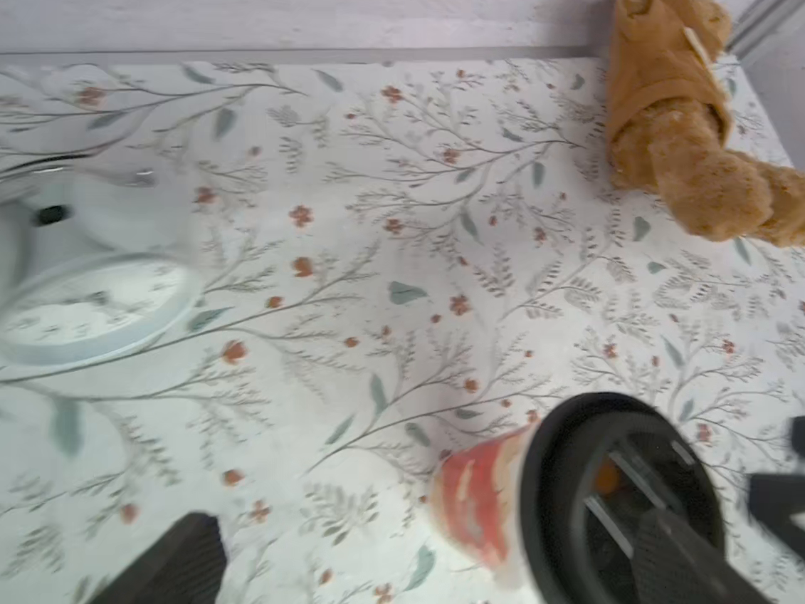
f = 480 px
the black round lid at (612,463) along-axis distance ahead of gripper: 2.5 inches.
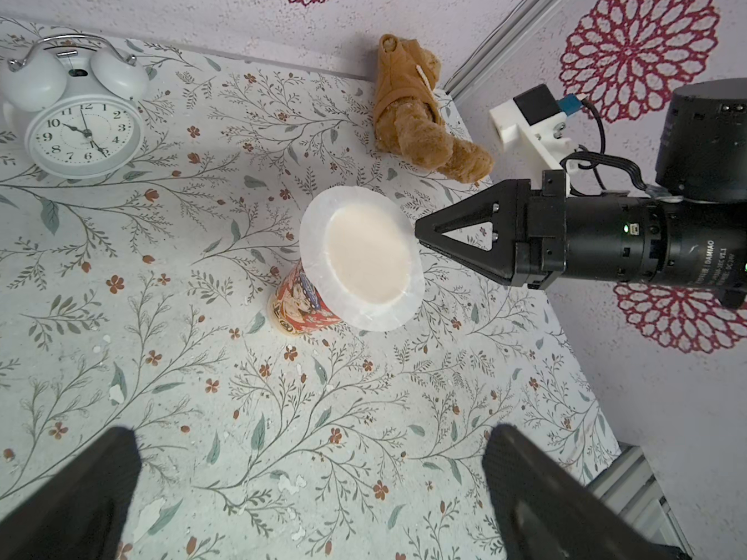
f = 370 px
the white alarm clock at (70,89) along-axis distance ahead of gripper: 10.4 inches.
